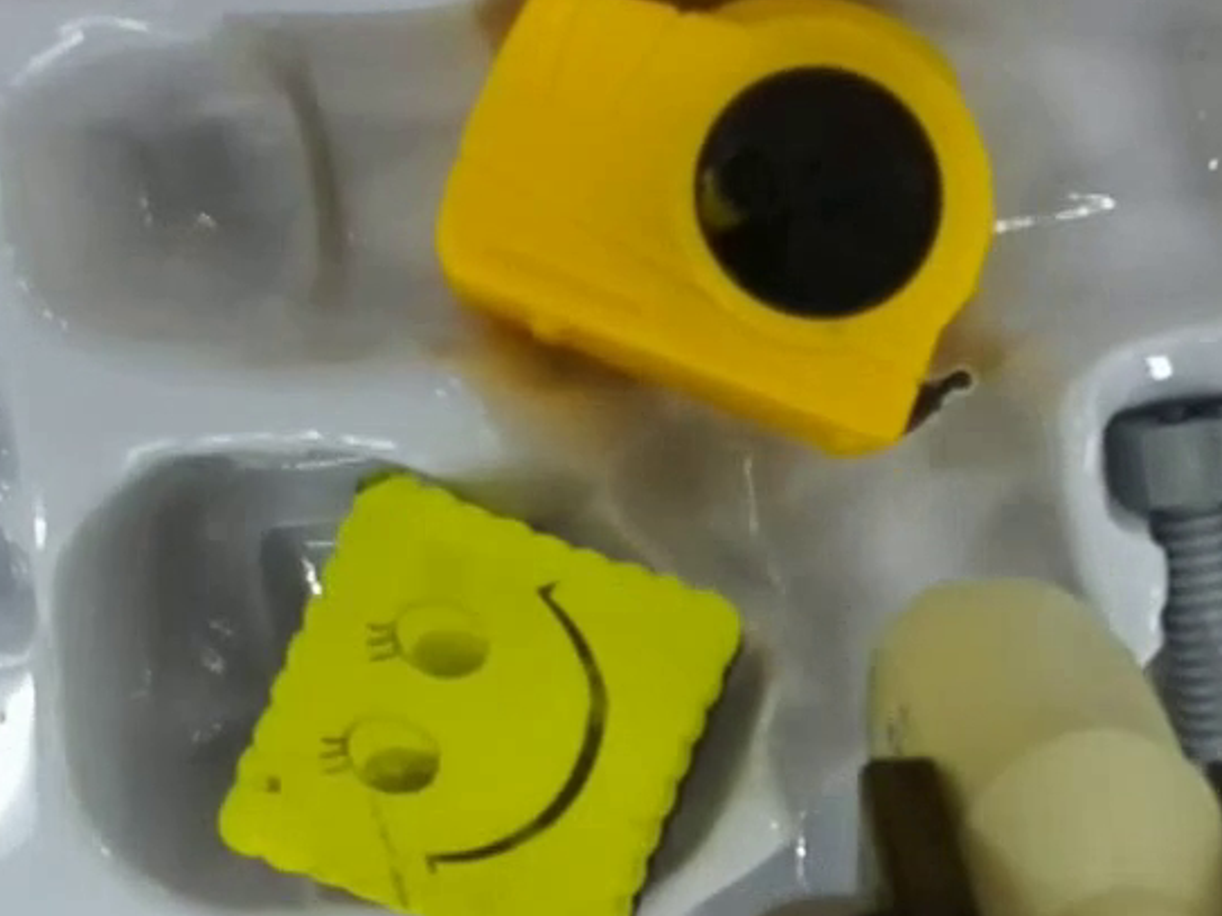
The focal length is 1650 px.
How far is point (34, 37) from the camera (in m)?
0.183
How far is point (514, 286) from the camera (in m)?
0.194
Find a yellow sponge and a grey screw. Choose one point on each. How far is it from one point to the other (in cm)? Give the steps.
Yellow sponge: at (500, 680), depth ≈ 19.8 cm
Grey screw: at (1191, 448), depth ≈ 19.9 cm
Difference across the image ≈ 8.8 cm
Depth difference = 19.9 - 19.8 = 0.1 cm
Distance = √(difference across the image² + depth difference²) = √(8.8² + 0.1²) = 8.8 cm
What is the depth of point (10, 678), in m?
0.207
